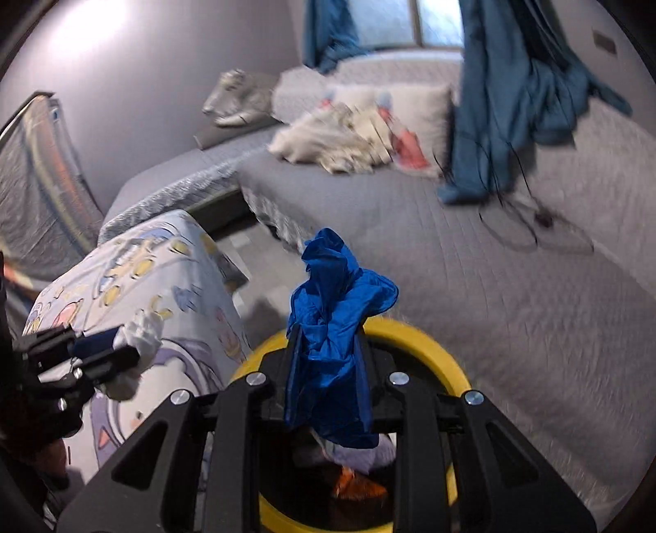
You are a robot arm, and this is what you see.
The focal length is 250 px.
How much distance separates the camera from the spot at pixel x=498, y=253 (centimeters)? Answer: Approx. 48.9 centimeters.
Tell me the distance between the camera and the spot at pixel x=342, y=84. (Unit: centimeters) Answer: Approx. 119.3 centimeters.
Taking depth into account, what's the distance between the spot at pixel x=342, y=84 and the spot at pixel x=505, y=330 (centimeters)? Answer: Approx. 146.7 centimeters.
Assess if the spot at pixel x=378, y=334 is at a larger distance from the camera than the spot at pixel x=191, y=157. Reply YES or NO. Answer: NO.
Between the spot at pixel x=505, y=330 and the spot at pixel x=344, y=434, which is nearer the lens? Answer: The spot at pixel x=344, y=434.
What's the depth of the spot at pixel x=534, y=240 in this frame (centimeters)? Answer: Approx. 51.2 centimeters.
